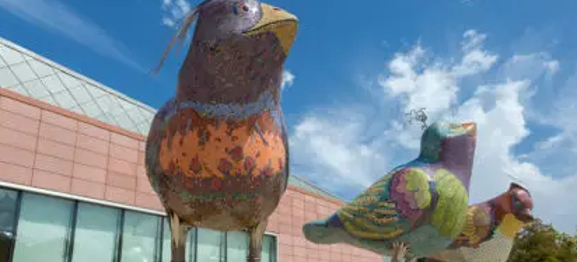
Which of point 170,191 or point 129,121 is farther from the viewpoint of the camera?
point 129,121

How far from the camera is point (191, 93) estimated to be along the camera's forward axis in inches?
125

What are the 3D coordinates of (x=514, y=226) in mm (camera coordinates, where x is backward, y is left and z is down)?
(-7573, -3717, 1564)

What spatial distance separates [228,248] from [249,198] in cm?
886

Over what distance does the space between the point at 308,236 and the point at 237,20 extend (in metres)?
3.98

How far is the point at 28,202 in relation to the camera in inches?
337

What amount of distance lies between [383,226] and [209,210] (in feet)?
9.52

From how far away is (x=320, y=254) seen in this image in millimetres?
14237

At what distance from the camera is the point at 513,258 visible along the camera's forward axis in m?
16.2

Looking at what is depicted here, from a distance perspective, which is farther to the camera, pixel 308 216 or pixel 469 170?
pixel 308 216

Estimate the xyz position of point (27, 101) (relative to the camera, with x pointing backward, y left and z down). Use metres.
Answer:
(-8.95, 4.88, -0.54)

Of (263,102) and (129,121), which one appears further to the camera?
(129,121)

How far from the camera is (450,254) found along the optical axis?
7.92 m

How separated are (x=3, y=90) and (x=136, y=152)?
2856 millimetres

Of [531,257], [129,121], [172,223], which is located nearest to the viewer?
[172,223]

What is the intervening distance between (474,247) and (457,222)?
2.22 metres

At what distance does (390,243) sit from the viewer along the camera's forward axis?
5.64 m

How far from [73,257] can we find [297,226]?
6474 mm

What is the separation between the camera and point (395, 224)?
5.53 meters

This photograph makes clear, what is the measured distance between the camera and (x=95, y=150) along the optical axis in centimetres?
979

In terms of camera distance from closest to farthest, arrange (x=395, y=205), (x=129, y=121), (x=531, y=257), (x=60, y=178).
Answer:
(x=395, y=205) → (x=60, y=178) → (x=129, y=121) → (x=531, y=257)

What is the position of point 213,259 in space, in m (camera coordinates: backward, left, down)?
(-11.32, 1.82, 3.13)

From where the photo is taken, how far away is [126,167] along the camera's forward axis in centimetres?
1025
